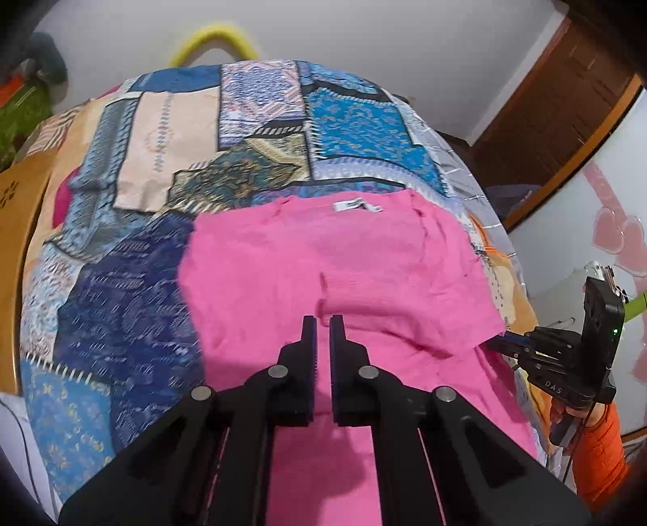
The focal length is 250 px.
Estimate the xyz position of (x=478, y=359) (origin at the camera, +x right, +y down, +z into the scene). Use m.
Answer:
(0.174, 0.110, 0.224)

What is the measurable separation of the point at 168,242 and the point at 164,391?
0.471ft

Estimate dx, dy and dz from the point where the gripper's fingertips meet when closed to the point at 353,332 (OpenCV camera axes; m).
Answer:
(0.024, 0.022, 0.061)

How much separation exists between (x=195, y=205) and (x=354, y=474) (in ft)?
0.931

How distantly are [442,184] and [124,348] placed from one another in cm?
53.0

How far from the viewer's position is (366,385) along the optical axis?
0.074 meters

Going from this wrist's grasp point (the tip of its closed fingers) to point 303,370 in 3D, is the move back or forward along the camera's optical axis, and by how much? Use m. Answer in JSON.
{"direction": "back", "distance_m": 0.049}

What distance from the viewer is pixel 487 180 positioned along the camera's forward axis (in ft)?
5.764

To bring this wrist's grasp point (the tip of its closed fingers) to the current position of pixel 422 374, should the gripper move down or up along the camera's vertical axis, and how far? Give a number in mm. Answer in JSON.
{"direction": "down", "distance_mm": 65}

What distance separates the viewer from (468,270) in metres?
0.279

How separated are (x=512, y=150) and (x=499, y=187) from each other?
437 millimetres

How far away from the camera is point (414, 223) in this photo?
27.2 cm

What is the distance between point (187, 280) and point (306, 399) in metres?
0.149

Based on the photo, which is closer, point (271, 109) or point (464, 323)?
point (464, 323)

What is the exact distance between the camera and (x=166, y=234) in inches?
8.52

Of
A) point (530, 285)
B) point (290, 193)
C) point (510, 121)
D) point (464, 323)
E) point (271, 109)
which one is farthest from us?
point (510, 121)

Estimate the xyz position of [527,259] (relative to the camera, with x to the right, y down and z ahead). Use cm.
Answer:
(113.7, -0.7, 104.4)

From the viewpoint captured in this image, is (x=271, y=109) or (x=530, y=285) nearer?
(x=271, y=109)

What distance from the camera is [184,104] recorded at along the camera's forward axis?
0.339 meters

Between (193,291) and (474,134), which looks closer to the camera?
(193,291)

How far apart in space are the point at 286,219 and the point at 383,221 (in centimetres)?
10.1

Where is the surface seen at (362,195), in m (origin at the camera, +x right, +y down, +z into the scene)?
(0.044, -0.077, 0.282)

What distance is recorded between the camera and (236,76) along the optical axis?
0.389 m

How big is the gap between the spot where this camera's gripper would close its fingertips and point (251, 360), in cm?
7.1

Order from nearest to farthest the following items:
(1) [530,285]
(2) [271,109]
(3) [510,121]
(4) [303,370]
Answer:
(4) [303,370] < (2) [271,109] < (1) [530,285] < (3) [510,121]

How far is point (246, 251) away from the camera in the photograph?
0.646 ft

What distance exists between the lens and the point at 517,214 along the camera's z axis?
1058 mm
